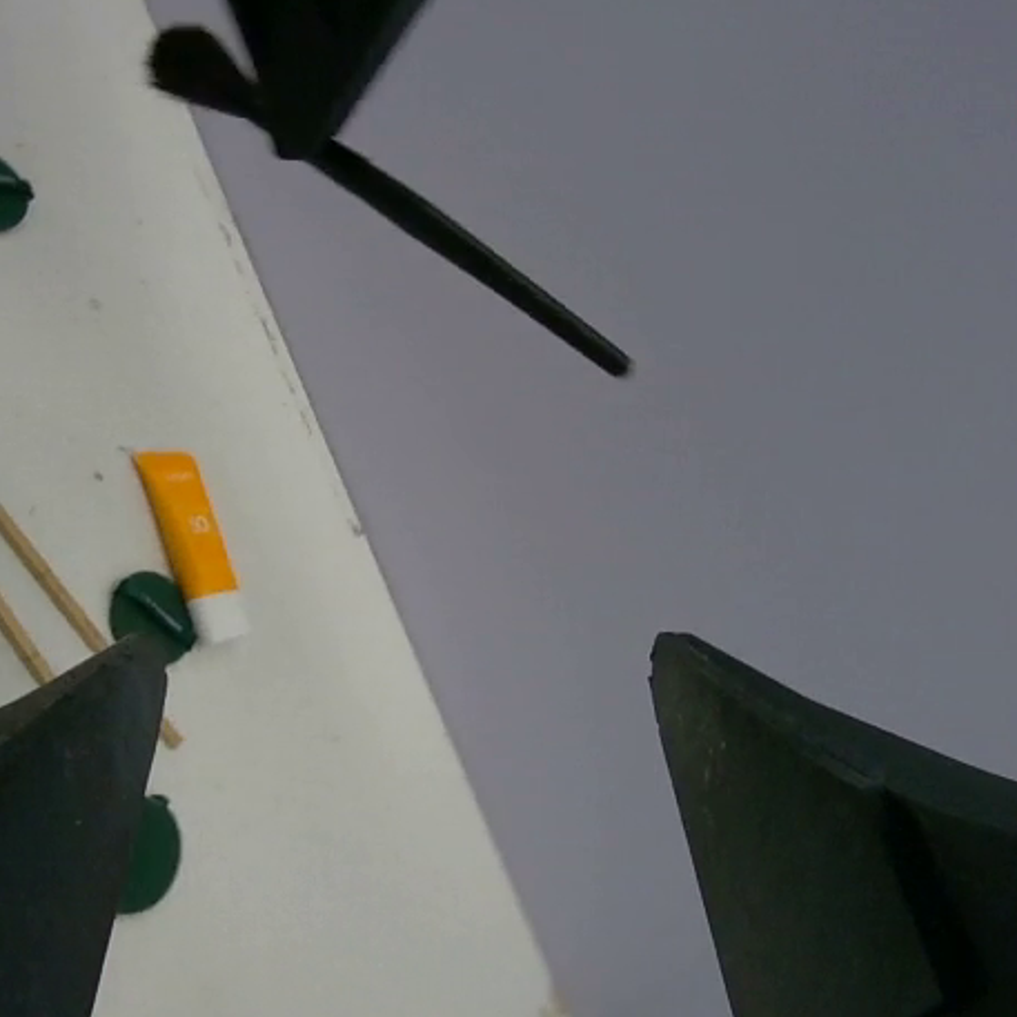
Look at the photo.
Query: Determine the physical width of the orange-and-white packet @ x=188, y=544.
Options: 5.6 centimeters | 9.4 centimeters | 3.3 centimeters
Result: 3.3 centimeters
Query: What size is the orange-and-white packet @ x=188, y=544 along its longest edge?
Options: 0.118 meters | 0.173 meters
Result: 0.118 meters
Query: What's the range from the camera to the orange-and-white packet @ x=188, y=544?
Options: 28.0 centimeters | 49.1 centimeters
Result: 49.1 centimeters
